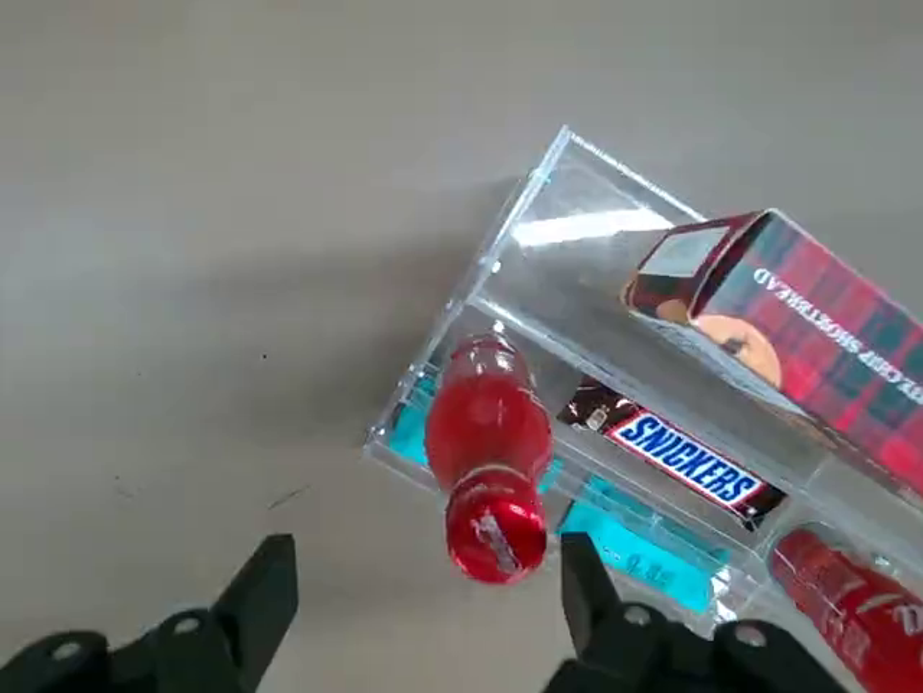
Counting only the direction the gripper points, the outer bottle at x=488, y=419 is ahead of the jaw tips by 4.4 cm.
Centering the claw on the outer bottle at x=488, y=419 means moving it 1.7 cm right and 2.5 cm up.
